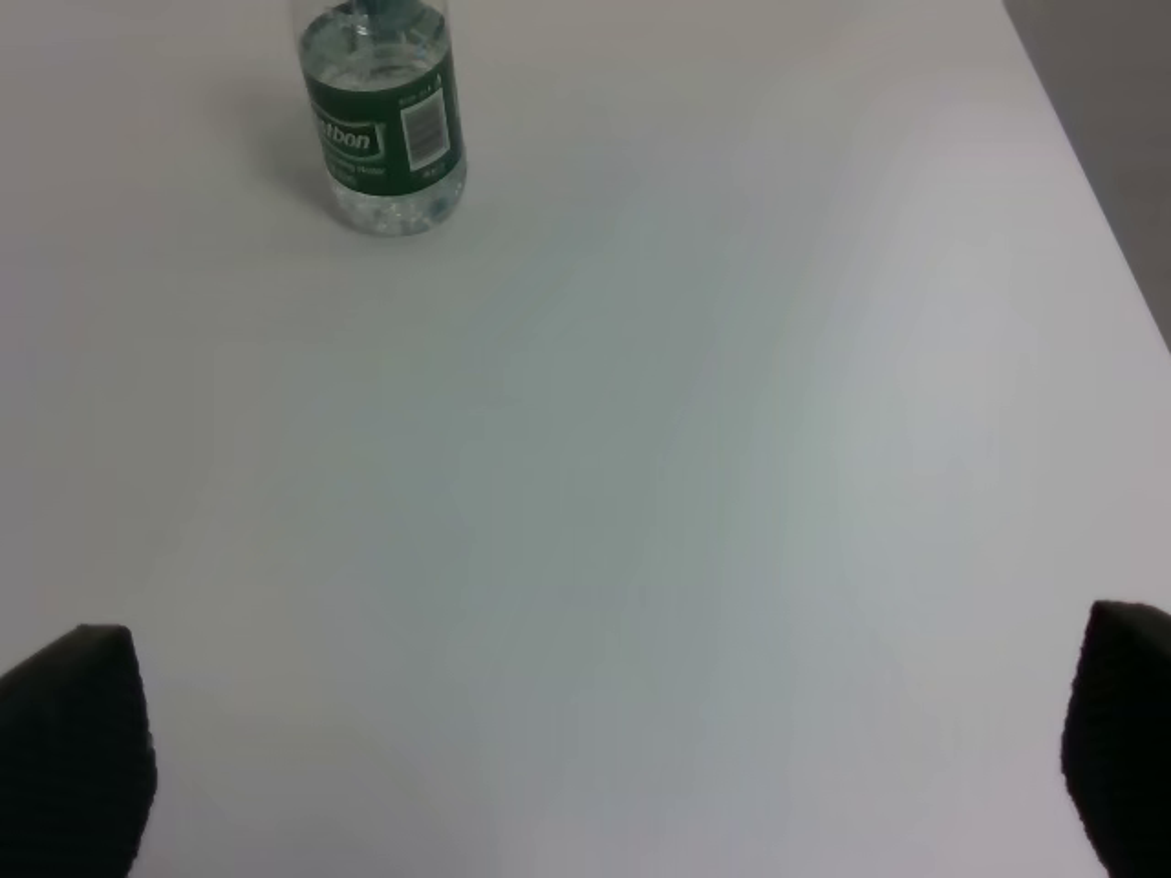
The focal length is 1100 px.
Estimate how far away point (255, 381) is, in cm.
43.0
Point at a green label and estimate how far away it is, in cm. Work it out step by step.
Location: (381, 136)
Endpoints: (321, 142), (458, 117)
Size in the image = √((458 − 321)² + (142 − 117)²) = 139 px
True size ≈ 5.7 cm
Distance = focal length × true size / size in the image = 1100 × 5.7 / 139 = 45.1 cm
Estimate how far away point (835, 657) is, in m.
0.365
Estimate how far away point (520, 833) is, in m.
0.329
